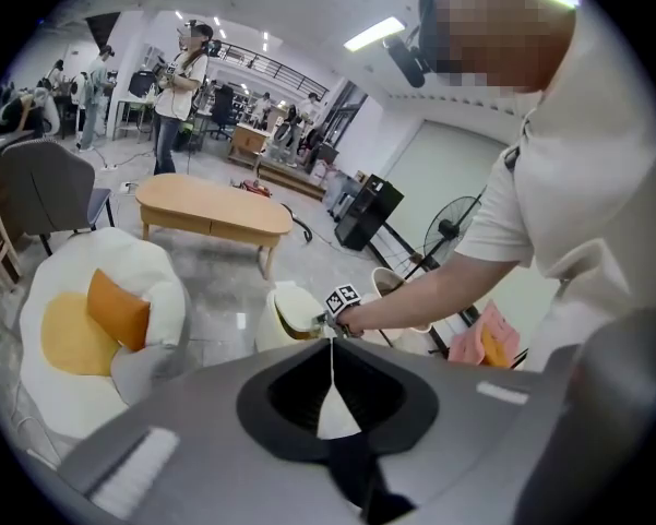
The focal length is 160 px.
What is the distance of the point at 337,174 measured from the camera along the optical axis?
3.065 m

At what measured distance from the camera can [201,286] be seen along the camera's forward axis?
34.48 inches

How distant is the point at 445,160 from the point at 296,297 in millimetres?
2983

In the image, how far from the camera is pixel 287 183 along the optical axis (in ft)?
9.896

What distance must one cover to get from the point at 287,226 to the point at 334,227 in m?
1.738

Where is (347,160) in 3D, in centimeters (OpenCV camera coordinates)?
(51.9, -265.2, 387.8)

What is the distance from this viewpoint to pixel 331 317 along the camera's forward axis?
0.484 m

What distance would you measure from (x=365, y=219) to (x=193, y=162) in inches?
113.69

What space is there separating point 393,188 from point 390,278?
1.173 m

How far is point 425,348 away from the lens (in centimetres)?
153.3

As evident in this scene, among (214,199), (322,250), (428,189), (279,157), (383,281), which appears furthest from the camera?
(279,157)

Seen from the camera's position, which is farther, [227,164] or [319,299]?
[227,164]

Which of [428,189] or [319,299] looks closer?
[319,299]

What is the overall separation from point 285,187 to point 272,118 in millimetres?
3791

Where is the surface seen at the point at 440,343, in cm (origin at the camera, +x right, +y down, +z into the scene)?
(134.4, 97.1, 164.6)

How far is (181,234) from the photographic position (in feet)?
3.400

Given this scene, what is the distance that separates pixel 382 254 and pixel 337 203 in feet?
4.015

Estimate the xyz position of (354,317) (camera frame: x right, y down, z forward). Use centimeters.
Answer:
(7.4, 15.4, 44.8)

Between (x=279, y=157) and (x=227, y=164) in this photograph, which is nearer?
(x=227, y=164)

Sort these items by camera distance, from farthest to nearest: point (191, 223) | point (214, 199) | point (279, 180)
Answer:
1. point (279, 180)
2. point (214, 199)
3. point (191, 223)

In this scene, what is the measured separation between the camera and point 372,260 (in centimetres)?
252.2

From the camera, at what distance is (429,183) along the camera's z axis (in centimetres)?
228.5

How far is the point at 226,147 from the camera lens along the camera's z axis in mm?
2591
